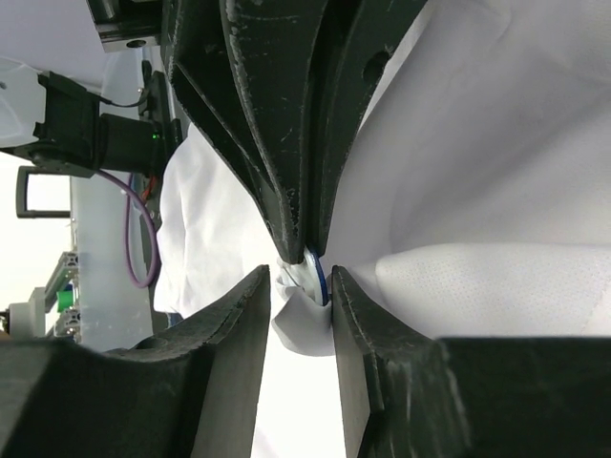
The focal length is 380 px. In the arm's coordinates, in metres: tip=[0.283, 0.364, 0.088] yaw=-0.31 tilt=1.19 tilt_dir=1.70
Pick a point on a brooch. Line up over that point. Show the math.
Brooch: pixel (319, 274)
Spot straight below the gripper: (302, 273)
Offset right in the image ≈ 0.014 m
Offset up in the image ≈ 0.000 m
Image right, in the arm's axes = (cos(yaw), sin(yaw)) = (cos(-0.31), sin(-0.31)) = (0.952, -0.305)
Image up, in the arm's axes = (-sin(yaw), cos(yaw)) = (0.305, 0.952)
Move = offset right × image right + offset up × image up = 0.014 × (0.952, -0.305) + 0.000 × (0.305, 0.952) = (0.013, -0.004) m
New position = tip + move = (0.283, 0.364) + (0.013, -0.004) = (0.296, 0.360) m
Distance to move = √(0.013² + (-0.004)²) = 0.014 m
Lined up before the move (within 0.02 m)? 0.014 < 0.02, so yes
